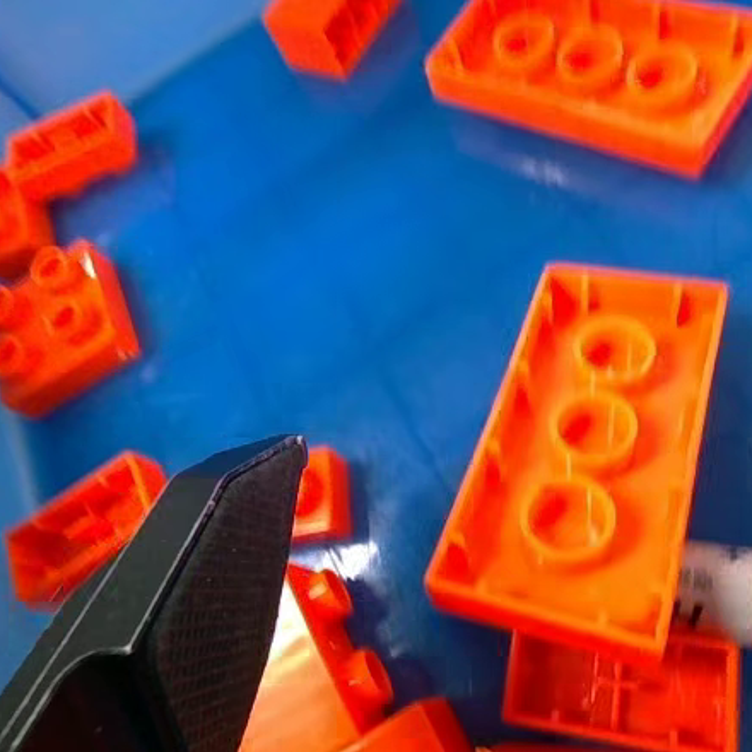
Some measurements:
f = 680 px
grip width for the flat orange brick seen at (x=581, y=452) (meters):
0.03
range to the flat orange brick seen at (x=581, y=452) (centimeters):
11
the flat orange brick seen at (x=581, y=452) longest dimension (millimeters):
63
